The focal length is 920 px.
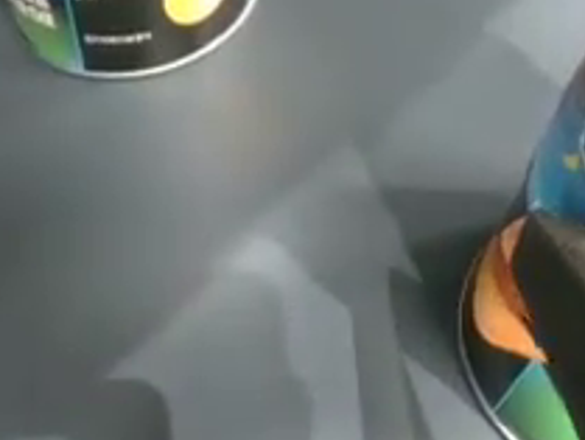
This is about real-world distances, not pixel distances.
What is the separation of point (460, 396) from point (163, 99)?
97 millimetres

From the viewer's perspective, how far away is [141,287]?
7.67 inches

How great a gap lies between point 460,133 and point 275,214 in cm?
4.5

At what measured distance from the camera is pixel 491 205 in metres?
0.207

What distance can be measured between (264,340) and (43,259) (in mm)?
53

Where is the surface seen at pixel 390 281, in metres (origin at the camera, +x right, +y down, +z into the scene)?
(0.019, 0.013, 0.197)

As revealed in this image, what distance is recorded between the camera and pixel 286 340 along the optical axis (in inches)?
7.44

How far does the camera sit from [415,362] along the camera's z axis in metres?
0.187

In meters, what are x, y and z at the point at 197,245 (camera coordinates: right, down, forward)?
(-0.021, 0.005, 0.201)

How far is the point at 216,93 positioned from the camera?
0.223 meters

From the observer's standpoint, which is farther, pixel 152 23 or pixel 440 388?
pixel 152 23

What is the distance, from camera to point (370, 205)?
20.7 centimetres

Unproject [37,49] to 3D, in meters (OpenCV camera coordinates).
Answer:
(-0.063, -0.043, 0.223)

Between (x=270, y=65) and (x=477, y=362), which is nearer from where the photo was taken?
(x=477, y=362)

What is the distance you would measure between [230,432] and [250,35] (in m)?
0.103

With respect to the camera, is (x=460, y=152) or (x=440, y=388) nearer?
(x=440, y=388)

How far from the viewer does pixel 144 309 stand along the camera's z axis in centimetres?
19.2

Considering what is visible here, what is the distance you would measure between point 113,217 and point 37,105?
0.040 meters

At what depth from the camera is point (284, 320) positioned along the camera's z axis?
0.628ft

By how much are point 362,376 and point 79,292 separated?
62mm

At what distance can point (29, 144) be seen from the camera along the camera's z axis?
0.214 metres
